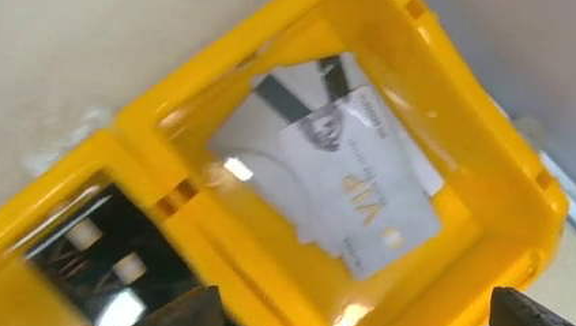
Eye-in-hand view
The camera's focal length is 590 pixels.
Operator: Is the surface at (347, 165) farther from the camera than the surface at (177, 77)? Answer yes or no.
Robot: Yes.
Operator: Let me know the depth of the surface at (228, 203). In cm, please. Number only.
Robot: 29.8
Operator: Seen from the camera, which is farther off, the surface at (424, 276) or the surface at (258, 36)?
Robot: surface at (424, 276)
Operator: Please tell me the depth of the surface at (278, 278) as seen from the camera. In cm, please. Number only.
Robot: 21.9
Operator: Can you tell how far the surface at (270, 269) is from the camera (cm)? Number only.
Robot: 21.9
